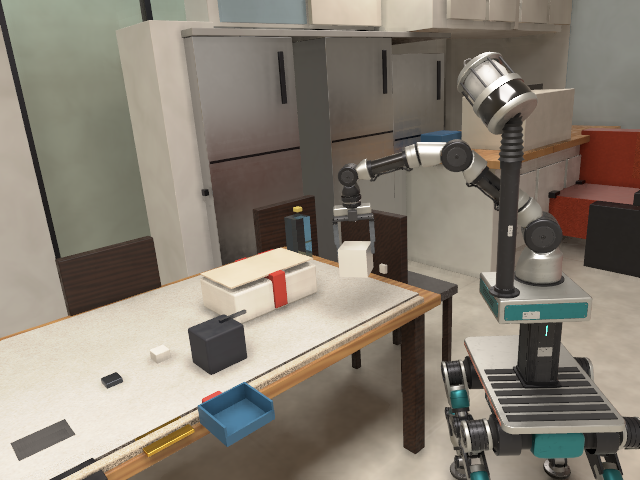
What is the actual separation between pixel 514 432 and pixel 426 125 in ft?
10.767

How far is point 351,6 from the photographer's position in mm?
3826

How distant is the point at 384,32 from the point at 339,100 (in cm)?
66.0

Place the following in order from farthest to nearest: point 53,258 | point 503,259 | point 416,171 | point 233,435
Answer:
point 416,171 → point 53,258 → point 503,259 → point 233,435

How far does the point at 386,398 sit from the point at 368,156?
199.0cm

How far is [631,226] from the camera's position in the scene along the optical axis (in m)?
3.760

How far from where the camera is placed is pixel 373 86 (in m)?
3.817

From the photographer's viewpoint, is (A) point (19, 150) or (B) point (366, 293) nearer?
(B) point (366, 293)

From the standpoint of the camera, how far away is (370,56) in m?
3.738

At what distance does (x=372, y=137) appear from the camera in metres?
3.913

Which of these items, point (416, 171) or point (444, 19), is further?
point (416, 171)

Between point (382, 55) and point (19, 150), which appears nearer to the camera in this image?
point (19, 150)

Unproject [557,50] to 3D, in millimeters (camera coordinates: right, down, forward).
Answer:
(2504, -1998, 5286)

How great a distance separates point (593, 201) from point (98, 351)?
151.31 inches

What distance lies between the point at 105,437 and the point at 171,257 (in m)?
2.056

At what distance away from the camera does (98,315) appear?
2.027m

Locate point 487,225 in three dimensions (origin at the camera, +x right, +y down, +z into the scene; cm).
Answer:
(127.4, -11.0, 381.3)

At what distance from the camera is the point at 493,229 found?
3801 mm

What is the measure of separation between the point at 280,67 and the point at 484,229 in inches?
76.25

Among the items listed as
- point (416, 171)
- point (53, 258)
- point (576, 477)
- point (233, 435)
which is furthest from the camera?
point (416, 171)

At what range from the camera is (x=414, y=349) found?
2.029 meters

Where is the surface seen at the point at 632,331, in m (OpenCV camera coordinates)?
(1.909, 0.559, 3.063)

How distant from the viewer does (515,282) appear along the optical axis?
1.609 meters
